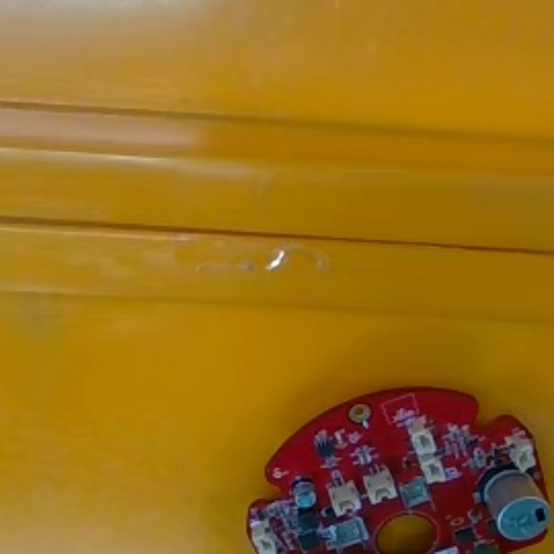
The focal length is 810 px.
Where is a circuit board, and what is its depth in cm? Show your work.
Position in the image: (358, 468)
Edge pixels: (252, 542), (541, 470)
Apparent size = √((541 - 252)² + (542 - 470)²) = 298 px
Physical size ≈ 9.1 cm
Depth = focal length · physical size / apparent size = 810 · 9.1 / 298 = 24.7 cm
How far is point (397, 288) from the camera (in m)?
0.171
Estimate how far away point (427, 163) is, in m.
0.174
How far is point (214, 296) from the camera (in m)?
0.173
